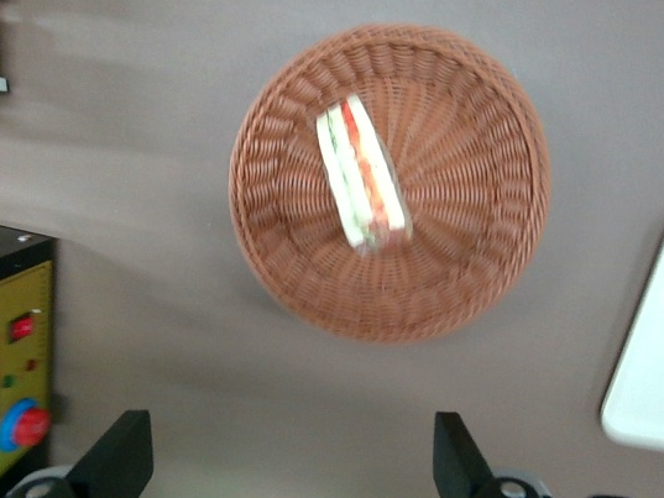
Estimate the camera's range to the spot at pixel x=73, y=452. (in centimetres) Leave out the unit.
61.0

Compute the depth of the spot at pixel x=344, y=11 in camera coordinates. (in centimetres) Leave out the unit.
46.1

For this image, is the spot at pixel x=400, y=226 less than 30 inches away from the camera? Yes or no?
yes

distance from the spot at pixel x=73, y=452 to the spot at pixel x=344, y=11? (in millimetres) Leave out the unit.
619

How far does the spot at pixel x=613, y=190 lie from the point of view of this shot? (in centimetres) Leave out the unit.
48.0

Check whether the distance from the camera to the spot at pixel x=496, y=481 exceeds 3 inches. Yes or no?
yes

